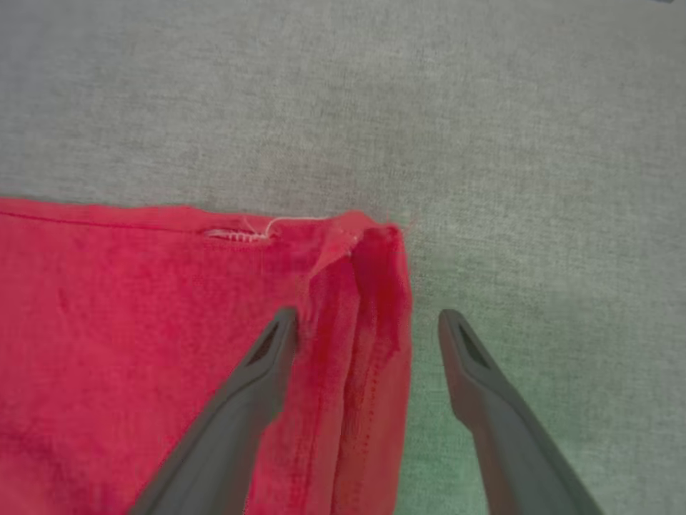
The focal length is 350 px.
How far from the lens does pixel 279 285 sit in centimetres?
12.1

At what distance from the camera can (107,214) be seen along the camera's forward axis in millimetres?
132

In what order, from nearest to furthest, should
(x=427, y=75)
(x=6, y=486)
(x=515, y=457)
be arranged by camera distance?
1. (x=515, y=457)
2. (x=6, y=486)
3. (x=427, y=75)

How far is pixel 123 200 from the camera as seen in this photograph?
137mm

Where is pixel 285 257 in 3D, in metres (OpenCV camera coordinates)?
(-0.020, 0.000, 0.123)

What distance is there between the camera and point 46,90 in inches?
6.08

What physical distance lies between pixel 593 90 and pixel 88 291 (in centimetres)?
20.7

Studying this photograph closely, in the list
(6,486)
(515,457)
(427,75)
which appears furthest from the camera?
(427,75)

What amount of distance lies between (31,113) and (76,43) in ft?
0.119

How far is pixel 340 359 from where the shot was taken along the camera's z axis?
0.368 feet

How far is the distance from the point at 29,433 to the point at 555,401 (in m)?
0.168

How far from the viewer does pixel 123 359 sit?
116 mm

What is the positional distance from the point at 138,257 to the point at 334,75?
0.339 ft

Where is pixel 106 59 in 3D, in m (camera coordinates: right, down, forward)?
(-0.099, -0.083, 0.157)

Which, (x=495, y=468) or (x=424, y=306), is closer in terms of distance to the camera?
(x=495, y=468)

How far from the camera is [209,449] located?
63 millimetres

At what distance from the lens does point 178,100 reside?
14.9cm

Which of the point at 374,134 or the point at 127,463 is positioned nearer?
the point at 127,463

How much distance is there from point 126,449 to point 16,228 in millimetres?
89

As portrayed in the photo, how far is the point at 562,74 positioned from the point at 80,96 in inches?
7.85

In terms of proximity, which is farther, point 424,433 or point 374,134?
point 374,134

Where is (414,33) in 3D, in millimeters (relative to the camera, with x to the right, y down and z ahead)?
(31, -96, 155)

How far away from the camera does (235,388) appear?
7.7 centimetres
